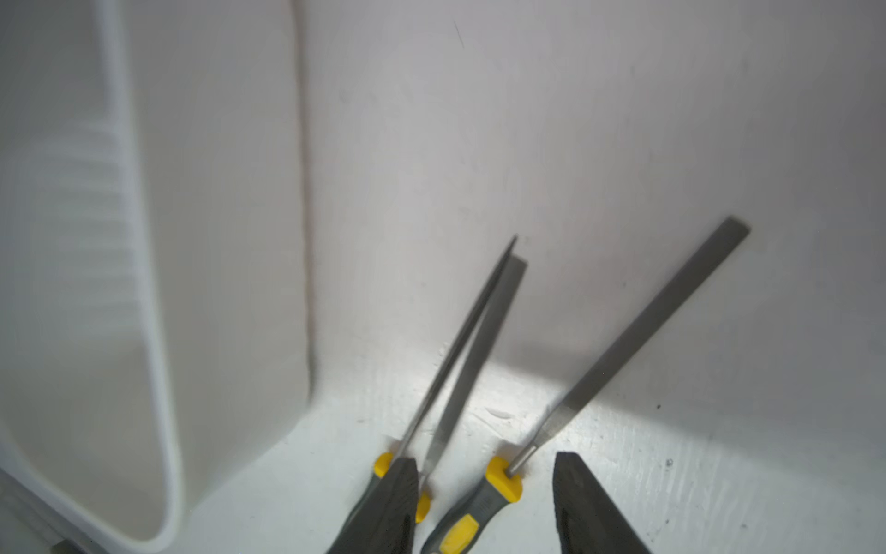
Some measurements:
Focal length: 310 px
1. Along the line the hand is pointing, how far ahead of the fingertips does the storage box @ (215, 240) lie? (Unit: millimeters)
36 millimeters.
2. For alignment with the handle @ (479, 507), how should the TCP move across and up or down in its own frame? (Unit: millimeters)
4 millimeters right and 45 millimeters down.
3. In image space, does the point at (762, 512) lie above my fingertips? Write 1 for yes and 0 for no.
0.
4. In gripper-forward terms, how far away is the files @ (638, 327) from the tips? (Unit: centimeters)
2.6 centimeters.
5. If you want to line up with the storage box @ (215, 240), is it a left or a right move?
Left.
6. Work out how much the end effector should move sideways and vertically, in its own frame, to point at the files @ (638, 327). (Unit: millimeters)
56 millimeters right and 30 millimeters up.
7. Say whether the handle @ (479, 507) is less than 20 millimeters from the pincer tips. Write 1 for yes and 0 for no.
0
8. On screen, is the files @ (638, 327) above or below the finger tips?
Above.
